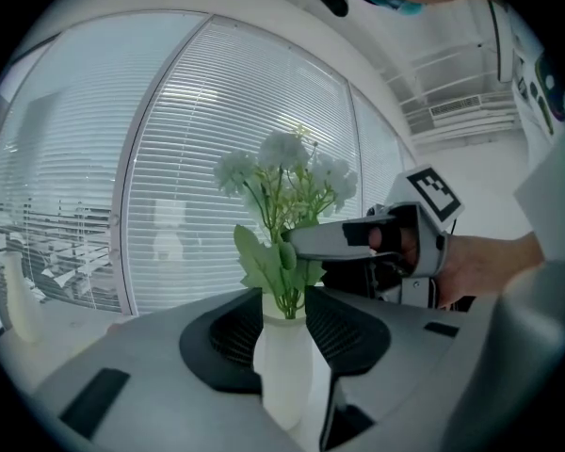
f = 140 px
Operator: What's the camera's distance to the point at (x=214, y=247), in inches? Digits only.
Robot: 16.5
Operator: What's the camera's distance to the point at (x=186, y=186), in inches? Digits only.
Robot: 14.7
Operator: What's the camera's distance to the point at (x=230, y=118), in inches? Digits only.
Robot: 16.4
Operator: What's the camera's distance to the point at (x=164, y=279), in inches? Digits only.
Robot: 13.4
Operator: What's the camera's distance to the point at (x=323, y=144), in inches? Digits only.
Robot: 24.7
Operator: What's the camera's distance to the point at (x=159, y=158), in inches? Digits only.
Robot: 12.7
